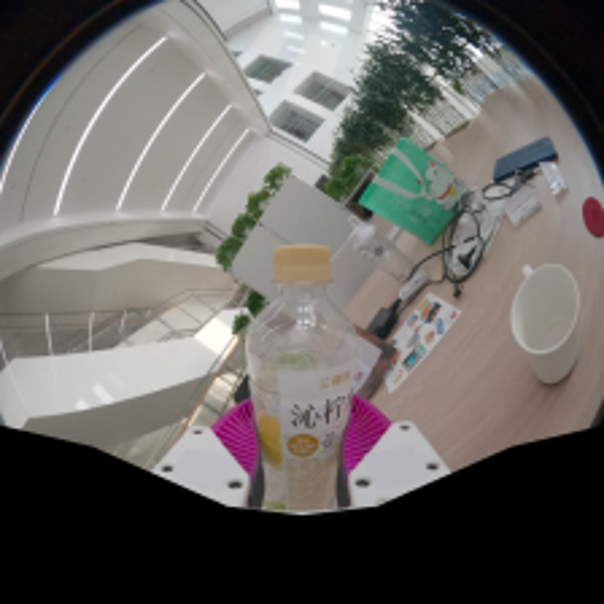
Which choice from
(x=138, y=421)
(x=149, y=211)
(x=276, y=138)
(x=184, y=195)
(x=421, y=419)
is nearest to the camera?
(x=421, y=419)

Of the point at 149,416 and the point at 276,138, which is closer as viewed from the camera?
the point at 149,416

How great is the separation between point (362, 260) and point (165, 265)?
20.419 feet

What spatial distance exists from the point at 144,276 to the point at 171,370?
325.4 centimetres

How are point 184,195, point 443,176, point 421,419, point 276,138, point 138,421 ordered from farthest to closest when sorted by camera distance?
point 276,138 → point 184,195 → point 138,421 → point 443,176 → point 421,419

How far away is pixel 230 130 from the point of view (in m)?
6.534

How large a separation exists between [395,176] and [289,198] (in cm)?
247.3

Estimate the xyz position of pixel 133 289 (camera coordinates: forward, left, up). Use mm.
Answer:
(5030, 4437, 287)

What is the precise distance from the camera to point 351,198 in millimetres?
2870

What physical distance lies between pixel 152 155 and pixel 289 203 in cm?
495.0

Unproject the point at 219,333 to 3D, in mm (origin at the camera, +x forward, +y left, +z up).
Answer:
(5030, 1843, -720)

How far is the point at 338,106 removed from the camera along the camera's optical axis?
6.576m

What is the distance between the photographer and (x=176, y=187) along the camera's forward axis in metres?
6.336

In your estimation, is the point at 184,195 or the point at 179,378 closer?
the point at 179,378

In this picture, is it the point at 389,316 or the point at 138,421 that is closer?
the point at 389,316

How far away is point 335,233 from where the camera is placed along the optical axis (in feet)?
9.395

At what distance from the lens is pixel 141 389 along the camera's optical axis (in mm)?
2693

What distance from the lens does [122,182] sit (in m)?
4.027

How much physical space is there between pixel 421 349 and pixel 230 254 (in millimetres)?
3021

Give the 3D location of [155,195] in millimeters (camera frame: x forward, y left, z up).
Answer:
(5632, 4506, 3222)

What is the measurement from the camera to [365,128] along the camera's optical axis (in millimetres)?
3154

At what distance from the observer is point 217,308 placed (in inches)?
247.01

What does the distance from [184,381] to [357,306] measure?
3.537m
